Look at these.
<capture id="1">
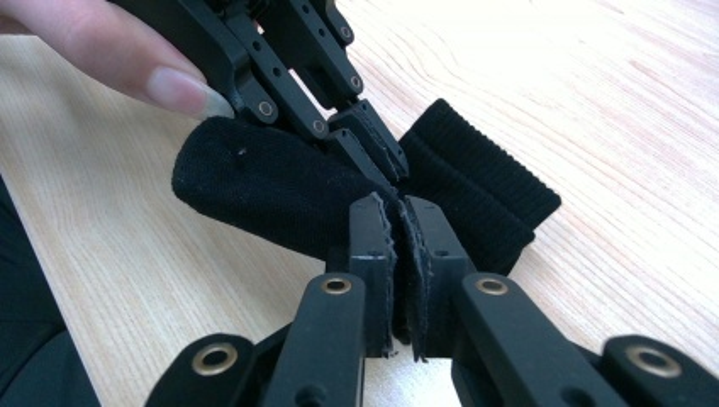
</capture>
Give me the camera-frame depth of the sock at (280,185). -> 9.6 cm.
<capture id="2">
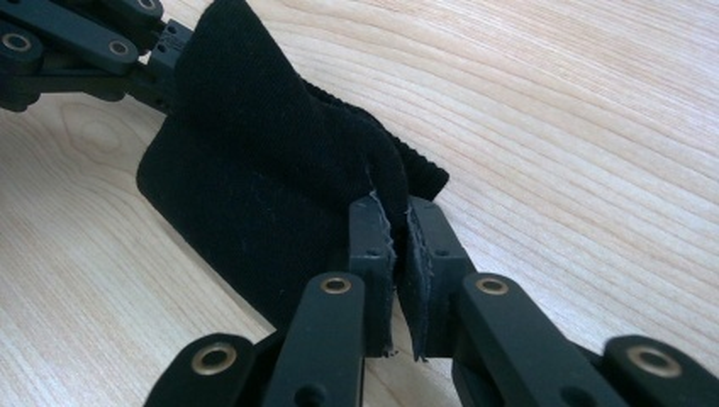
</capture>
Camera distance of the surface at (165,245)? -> 13.9 cm.
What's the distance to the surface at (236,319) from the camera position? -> 12.5 cm.
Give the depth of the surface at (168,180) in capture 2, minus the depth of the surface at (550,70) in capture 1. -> -11.7 cm.
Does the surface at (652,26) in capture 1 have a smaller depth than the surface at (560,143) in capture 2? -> No.
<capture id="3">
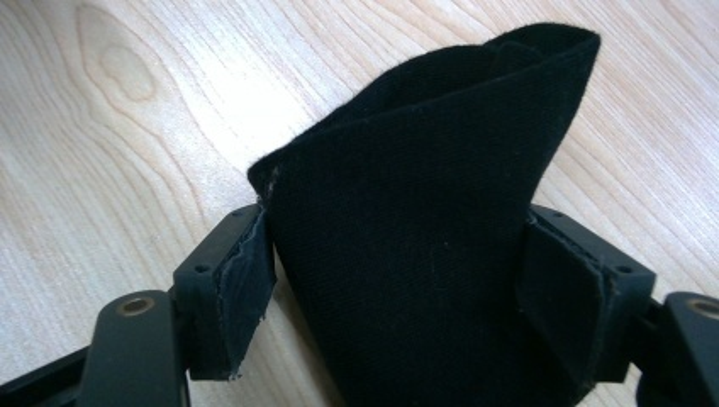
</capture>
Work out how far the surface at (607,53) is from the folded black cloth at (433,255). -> 14.8 cm.
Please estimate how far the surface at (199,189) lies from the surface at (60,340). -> 5.3 cm.
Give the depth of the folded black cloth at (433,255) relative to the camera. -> 7.9 cm.
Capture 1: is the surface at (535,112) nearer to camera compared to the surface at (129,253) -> No.
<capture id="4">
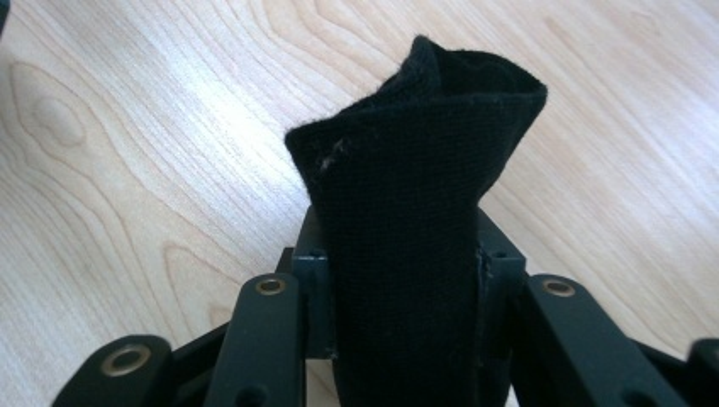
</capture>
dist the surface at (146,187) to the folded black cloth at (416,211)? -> 11.4 cm.
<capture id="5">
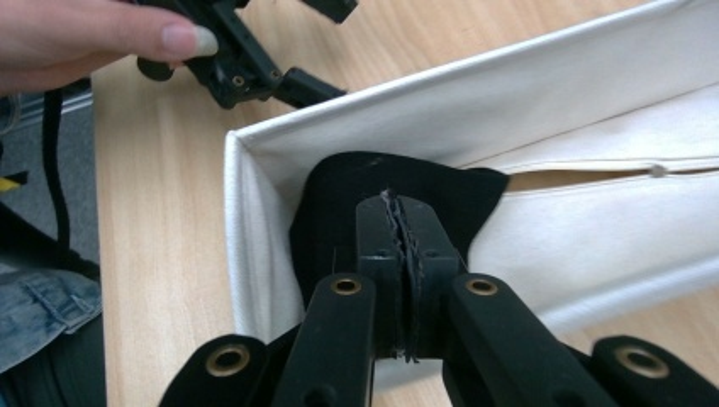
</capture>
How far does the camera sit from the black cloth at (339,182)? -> 16.5 cm.
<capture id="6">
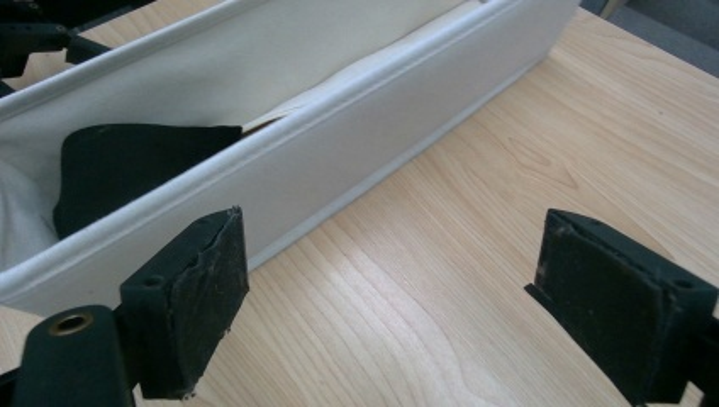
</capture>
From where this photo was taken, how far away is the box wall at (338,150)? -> 20.6 cm.
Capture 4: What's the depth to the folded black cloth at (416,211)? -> 6.8 cm.
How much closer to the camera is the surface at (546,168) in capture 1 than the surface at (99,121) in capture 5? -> 8.1 cm.
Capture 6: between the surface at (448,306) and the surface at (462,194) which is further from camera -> The surface at (462,194).
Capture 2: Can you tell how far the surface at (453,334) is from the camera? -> 7.6 cm.
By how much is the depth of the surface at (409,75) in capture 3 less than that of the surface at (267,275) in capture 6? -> 15.2 cm.
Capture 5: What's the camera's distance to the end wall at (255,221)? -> 13.8 cm.
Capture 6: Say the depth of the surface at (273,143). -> 16.6 cm.
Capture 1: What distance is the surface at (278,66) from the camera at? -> 12.7 cm.
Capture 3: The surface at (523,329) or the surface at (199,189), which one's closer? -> The surface at (523,329).
